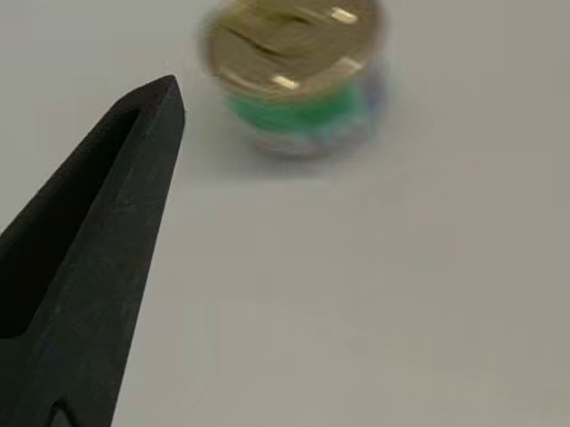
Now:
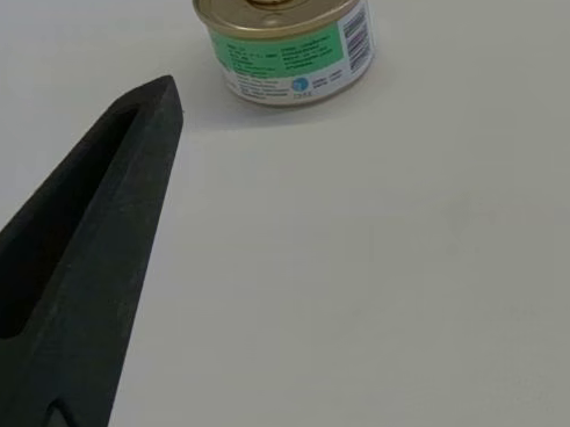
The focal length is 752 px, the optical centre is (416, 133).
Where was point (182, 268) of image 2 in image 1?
[204, 347]
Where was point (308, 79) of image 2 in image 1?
[322, 131]
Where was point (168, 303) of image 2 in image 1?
[193, 387]
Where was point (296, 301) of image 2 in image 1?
[319, 388]
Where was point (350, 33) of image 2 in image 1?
[365, 82]
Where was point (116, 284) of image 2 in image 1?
on the gripper
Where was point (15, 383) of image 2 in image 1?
on the gripper
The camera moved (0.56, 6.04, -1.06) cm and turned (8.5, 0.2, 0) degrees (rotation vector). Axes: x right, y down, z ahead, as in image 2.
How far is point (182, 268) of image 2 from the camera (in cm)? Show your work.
In image 1: (204, 347)
Lens distortion: small
Without the rotation = (204, 347) rotated by (-8.5, -0.2, 0) degrees = (189, 474)
Shift in y = 474 - 268 = 206 px
Pixels from centre = 474 - 133 = 341 px
Depth = (focal length * move down - pixels from centre * move ahead) / shift = (752 * 6.04 - 341 * (-1.06)) / 206 = (4542.08 - (-361.46)) / 206 = 4903.54 / 206 = 23.8 cm
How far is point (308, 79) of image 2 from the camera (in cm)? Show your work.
In image 1: (322, 131)
Lens distortion: small
Without the rotation = (322, 131) rotated by (-8.5, -0.2, 0) degrees = (318, 243)
Shift in y = 243 - 79 = 164 px
Pixels from centre = 243 - 133 = 110 px
Depth = (focal length * move down - pixels from centre * move ahead) / shift = (752 * 6.04 - 110 * (-1.06)) / 164 = (4542.08 - (-116.6)) / 164 = 4658.68 / 164 = 28.4 cm
